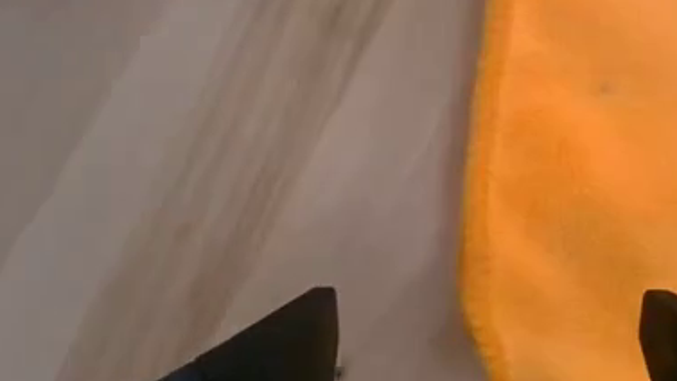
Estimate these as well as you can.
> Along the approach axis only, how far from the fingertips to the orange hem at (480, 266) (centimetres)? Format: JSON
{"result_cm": 3.3}
